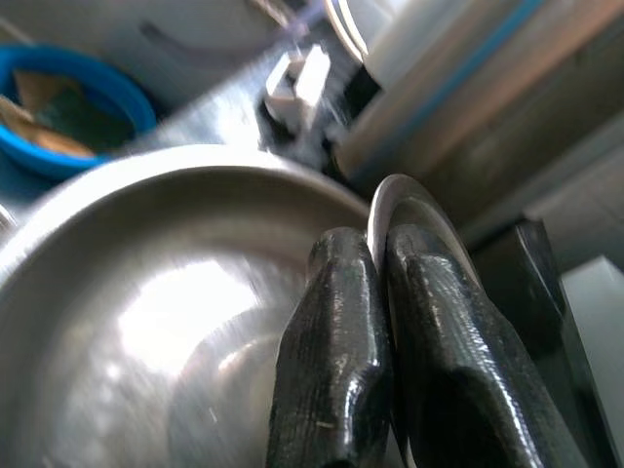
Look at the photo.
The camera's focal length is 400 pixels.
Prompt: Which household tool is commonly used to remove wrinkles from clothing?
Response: An iron

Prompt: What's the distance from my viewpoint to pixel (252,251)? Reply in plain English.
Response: Looking through the camera, pixel (252,251) is about 0.162 m away.

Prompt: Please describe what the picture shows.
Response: The picture shows a close view of two dark gripper fingers holding the edge of a thin metal object beside a shiny metal bowl, with a blurry, cluttered surface behind them.

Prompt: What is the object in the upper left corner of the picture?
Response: It is a blue round container with some items inside it.

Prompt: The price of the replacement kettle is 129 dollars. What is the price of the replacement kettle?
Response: 129 dollars

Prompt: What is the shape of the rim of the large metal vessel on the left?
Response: Round

